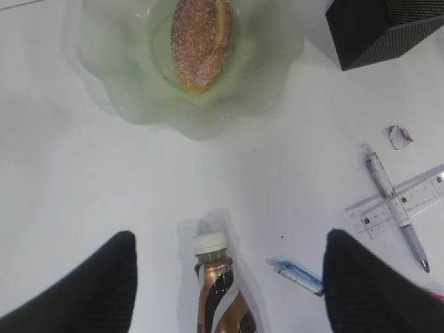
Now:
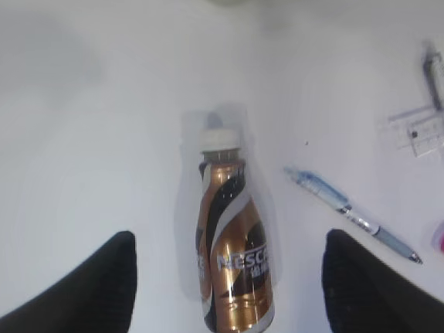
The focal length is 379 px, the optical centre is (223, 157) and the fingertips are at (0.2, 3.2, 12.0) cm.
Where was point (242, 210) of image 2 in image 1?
[233, 302]
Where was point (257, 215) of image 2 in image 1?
[246, 306]
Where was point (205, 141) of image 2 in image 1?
[198, 245]
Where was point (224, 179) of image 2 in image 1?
[216, 276]
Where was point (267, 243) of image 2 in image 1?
[258, 331]
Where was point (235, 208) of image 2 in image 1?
[227, 302]
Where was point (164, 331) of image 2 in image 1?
out of view
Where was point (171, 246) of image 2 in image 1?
out of view
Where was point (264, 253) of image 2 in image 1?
out of view
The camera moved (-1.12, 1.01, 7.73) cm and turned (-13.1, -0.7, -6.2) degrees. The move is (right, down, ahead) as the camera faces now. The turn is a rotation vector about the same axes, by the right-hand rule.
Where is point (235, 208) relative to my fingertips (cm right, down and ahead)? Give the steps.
Match in image 1: (227, 302)
Lens distortion: small
With the camera's turn undone = (227, 302) rotated by (13.1, 0.7, 6.2) degrees = (221, 209)
Disparity in x = 221 - 235 = -14 px
Pixels from centre = 221 - 223 = -2 px
Depth = (focal length * move right - pixels from centre * move ahead) / disparity = (379 * (-1.12) - (-2) * 7.73) / (-14) = (-424.48 - (-15.46)) / (-14) = -409.02 / (-14) = 29.2 cm
Right of the camera = (x - centre x) * depth / focal length = (235 - 223) * 29.2 / 379 = 0.9 cm
Down from the camera = (y - centre y) * depth / focal length = (208 - 157) * 29.2 / 379 = 3.9 cm
Offset = (right, down, depth) - fingertips = (0.9, 3.9, 29.2) - (0.2, 3.2, 12.0) = (0.7, 0.7, 17.2) cm
If I closed now, would that point be between the fingertips? no
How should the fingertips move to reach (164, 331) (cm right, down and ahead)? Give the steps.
Match in image 1: out of view, so can't triangulate
Estimated depth ~ 34.2 cm
Right of the camera = (x - centre x) * depth / focal length = (164 - 223) * 34.2 / 379 = -5.3 cm
Down from the camera = (y - centre y) * depth / focal length = (331 - 157) * 34.2 / 379 = 15.7 cm
Offset = (right, down, depth) - fingertips = (-5.3, 15.7, 34.2) - (0.2, 3.2, 12.0) = (-5.5, 12.5, 22.2) cm
If I closed now, would that point be between the fingertips? no
